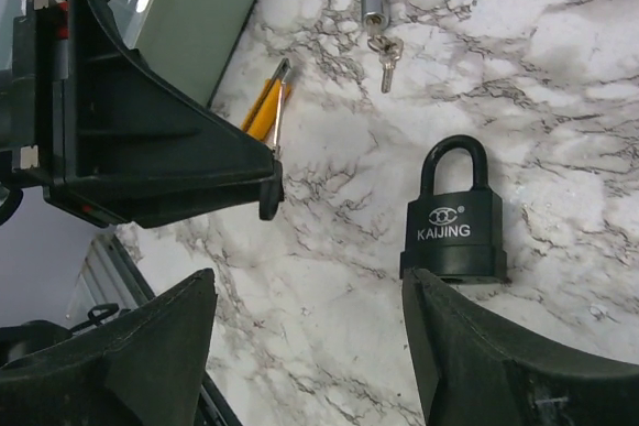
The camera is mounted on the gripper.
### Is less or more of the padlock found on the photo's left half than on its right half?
less

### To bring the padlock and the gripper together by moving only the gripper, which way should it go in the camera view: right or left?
right

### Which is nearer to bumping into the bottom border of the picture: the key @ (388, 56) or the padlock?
the padlock

